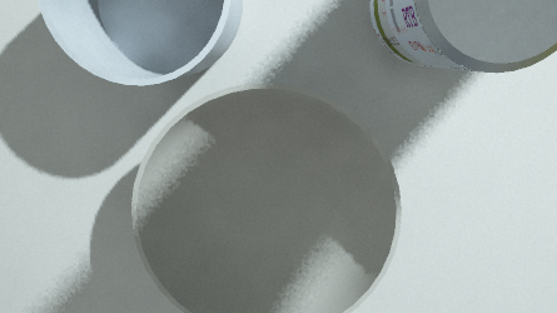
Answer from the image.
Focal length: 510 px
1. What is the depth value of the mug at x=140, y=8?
Around 31.0 centimetres.
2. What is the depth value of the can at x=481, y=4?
Around 20.8 centimetres.
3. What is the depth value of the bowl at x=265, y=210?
Around 33.6 centimetres.
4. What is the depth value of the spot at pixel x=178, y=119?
Around 27.3 centimetres.
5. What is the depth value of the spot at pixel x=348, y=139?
Around 30.2 centimetres.
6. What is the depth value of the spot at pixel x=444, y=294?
Around 35.3 centimetres.
